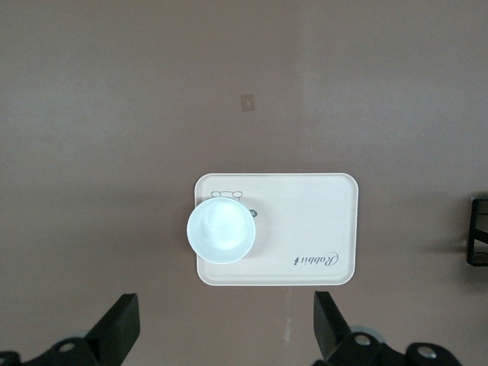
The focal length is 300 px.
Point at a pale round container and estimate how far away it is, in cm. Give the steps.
Pixel: (221, 228)
Endpoints: (187, 230), (255, 230)
Apparent span = 255 - 187 = 68 px
True span ≈ 11.8 cm
Depth = focal length * true span / apparent span = 300 * 11.8 / 68 = 52.1 cm
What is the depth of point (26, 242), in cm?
57.6
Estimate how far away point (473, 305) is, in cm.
58.5
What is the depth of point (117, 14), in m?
0.520
